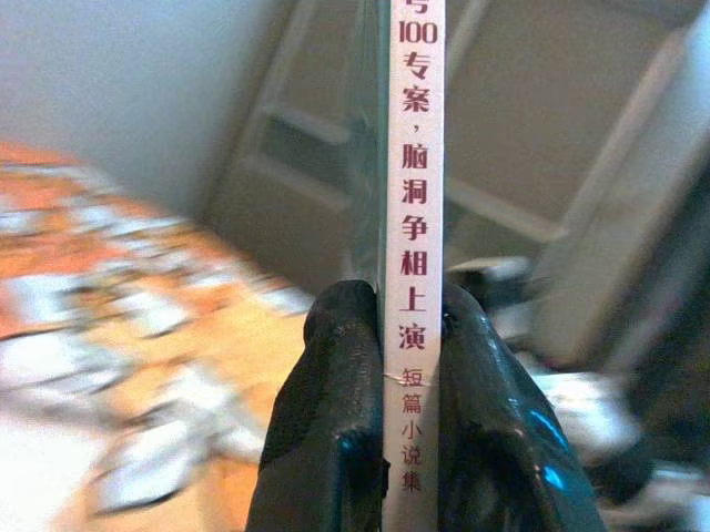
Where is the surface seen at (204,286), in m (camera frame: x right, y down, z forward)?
(-0.293, 0.034, 0.862)

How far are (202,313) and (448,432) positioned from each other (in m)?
0.685

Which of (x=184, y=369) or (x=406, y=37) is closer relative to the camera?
(x=406, y=37)

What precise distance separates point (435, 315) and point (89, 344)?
1.786 feet

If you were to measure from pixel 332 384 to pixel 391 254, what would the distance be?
0.070 ft

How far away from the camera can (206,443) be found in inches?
18.15

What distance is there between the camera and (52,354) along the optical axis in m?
0.466

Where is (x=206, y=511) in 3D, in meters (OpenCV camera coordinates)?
(-0.139, 0.222, 0.414)

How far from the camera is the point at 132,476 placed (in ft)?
1.281

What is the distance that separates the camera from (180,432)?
1.464 ft

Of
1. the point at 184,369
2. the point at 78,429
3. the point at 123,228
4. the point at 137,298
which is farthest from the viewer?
the point at 123,228

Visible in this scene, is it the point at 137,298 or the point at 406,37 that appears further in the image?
the point at 137,298

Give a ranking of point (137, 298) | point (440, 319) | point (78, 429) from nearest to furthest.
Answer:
point (440, 319) < point (78, 429) < point (137, 298)

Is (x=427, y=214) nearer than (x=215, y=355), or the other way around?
(x=427, y=214)

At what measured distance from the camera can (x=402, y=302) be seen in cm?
6.9

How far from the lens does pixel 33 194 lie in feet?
2.941

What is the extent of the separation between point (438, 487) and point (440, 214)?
4.1 centimetres

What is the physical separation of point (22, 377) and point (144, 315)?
0.189 meters

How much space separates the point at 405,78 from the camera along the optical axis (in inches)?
2.86

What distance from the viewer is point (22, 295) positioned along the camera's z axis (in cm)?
51.6

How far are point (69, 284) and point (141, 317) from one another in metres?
0.099

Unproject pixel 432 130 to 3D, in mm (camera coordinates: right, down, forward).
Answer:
(12, -22, 72)

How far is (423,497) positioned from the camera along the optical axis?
68 millimetres
